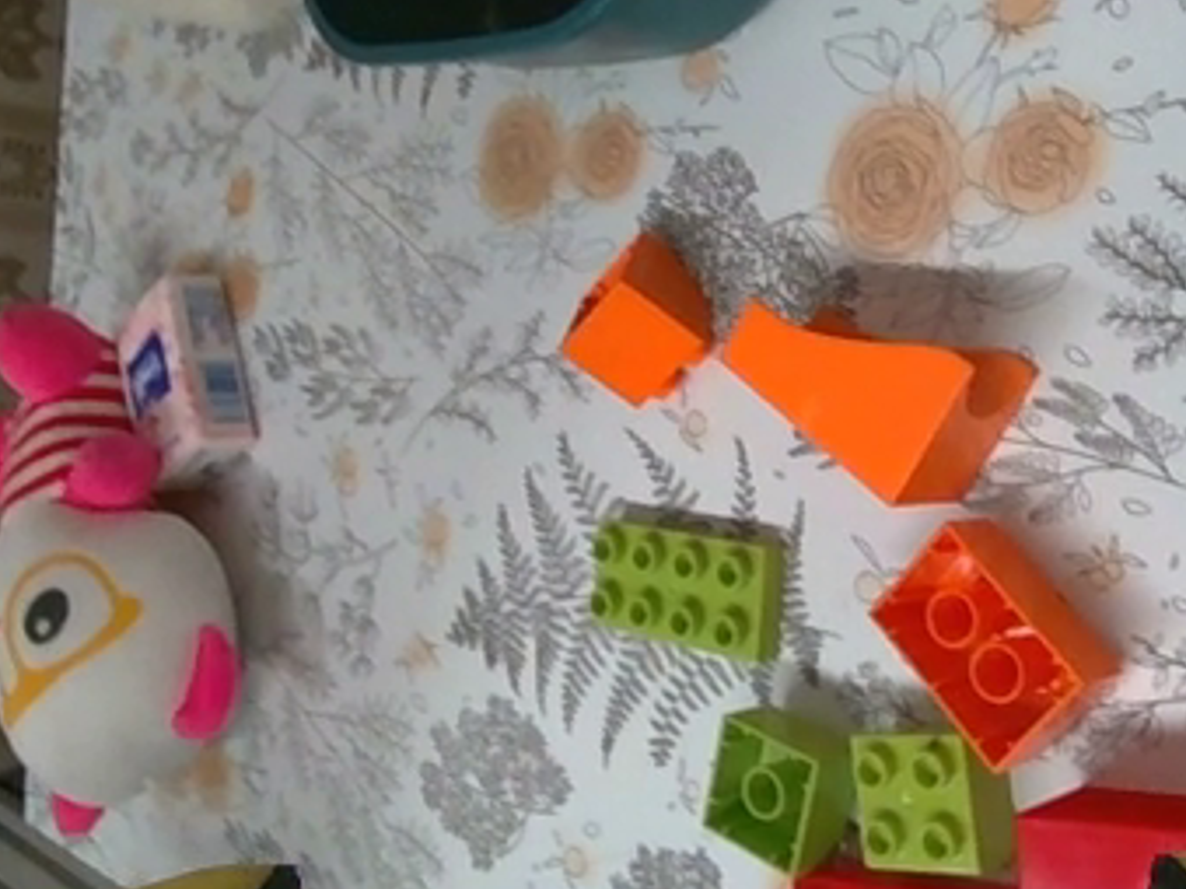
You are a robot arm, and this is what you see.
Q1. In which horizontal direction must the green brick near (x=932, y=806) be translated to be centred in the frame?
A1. left

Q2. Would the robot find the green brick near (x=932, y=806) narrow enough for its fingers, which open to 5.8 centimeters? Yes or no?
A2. yes

